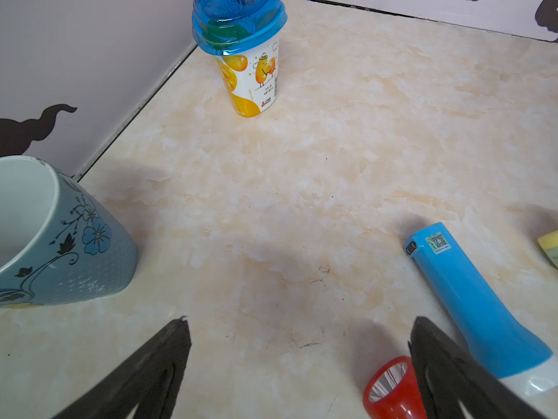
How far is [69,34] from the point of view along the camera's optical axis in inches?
11.61

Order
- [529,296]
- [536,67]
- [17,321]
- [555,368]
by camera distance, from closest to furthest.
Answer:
[555,368] → [529,296] → [17,321] → [536,67]

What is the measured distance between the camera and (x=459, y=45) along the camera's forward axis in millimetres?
348

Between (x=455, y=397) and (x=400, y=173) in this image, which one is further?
(x=400, y=173)

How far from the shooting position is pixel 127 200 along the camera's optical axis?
26.6 centimetres

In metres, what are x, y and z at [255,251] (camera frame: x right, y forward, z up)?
(-0.022, 0.229, -0.038)

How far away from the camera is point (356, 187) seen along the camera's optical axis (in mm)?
251

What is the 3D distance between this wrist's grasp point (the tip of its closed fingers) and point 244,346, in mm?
119

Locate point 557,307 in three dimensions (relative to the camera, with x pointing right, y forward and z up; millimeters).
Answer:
(239, 186, -79)

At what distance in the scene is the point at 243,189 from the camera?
261 mm

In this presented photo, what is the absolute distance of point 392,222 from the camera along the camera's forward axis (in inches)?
9.09

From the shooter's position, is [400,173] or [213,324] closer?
[213,324]

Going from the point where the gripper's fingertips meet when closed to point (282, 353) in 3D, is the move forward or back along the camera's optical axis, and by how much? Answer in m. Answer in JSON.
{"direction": "forward", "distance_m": 0.095}

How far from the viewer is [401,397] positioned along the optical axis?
0.138m

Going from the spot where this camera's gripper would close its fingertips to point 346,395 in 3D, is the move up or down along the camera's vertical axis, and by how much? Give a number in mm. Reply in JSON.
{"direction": "down", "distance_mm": 83}

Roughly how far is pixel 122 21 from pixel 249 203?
319 mm

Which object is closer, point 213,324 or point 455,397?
point 455,397

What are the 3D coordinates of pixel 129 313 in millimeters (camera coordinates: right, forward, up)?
(-129, 215, -84)

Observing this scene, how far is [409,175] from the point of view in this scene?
25.2cm

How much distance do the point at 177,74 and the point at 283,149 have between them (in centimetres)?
21.3

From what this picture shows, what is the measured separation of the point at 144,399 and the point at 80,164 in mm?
368

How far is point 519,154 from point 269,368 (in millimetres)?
346

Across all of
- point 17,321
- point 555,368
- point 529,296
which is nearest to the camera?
point 555,368

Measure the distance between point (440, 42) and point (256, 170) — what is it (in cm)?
36.7

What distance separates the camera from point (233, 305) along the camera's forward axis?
21.0cm

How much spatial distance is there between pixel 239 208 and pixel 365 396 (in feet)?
0.599

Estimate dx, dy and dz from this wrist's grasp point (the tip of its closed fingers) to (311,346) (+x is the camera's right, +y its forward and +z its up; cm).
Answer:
(2.0, 9.5, -5.6)
